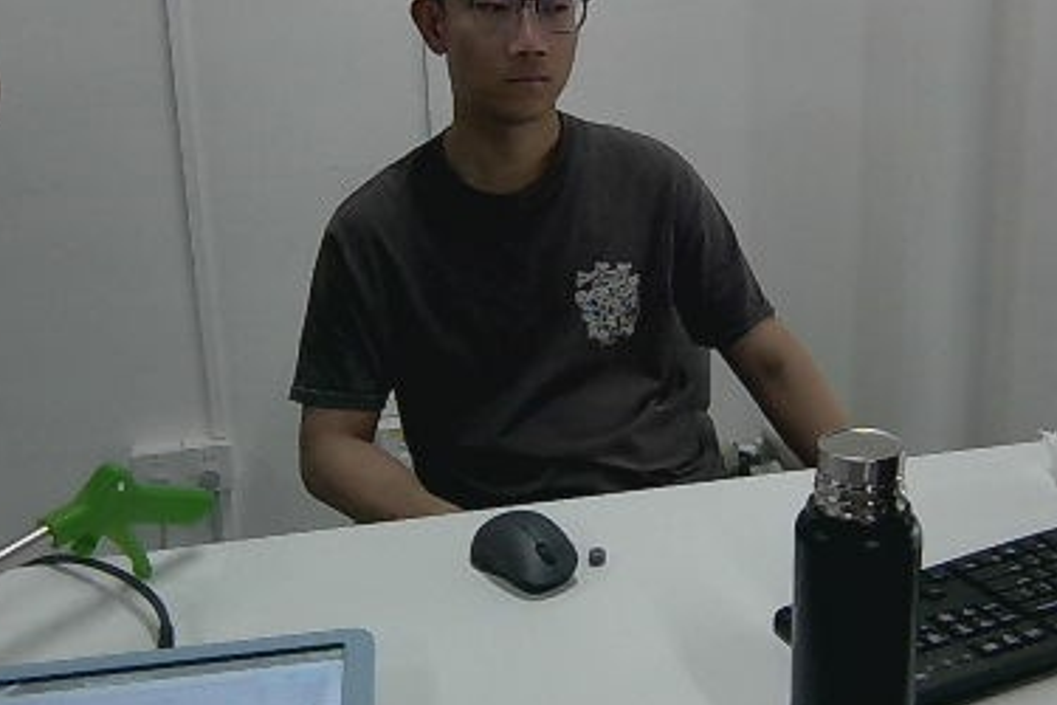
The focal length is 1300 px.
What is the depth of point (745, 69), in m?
2.416
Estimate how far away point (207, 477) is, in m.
2.339
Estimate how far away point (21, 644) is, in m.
0.978
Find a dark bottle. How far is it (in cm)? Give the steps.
Location: (858, 537)
Edges: (792, 621), (913, 625)
Span in the image = √((913 - 792)² + (625 - 621)²) = 121 px
Actual span ≈ 6.7 cm
Depth = focal length × actual span / span in the image = 1300 × 6.7 / 121 = 72.0 cm
